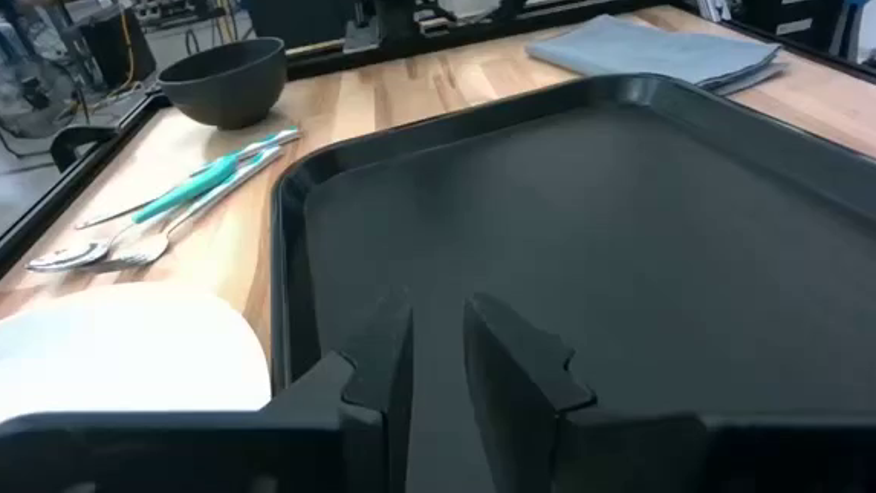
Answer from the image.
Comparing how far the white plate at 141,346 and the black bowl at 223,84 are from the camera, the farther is the black bowl.
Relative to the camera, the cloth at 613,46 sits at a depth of 536 millimeters.
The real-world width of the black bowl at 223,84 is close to 132 millimeters.
